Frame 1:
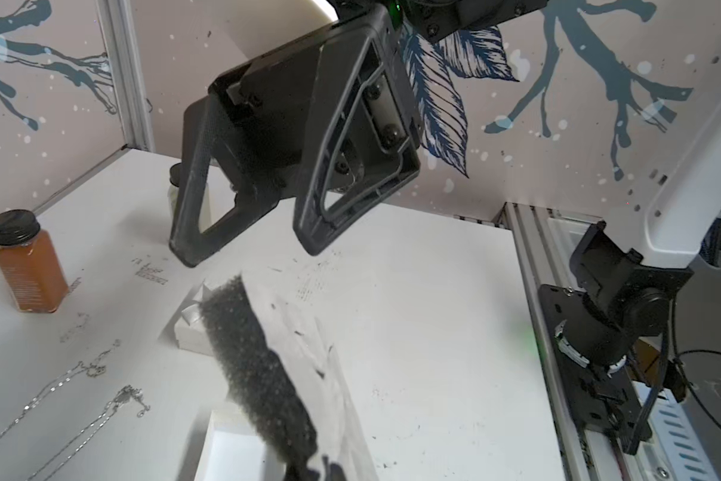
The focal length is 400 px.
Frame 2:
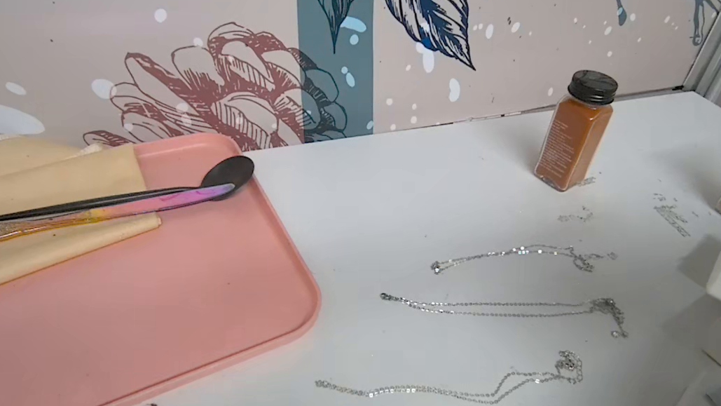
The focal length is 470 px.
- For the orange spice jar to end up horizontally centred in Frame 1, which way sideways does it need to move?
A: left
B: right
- B
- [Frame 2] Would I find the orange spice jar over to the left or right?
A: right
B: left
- A
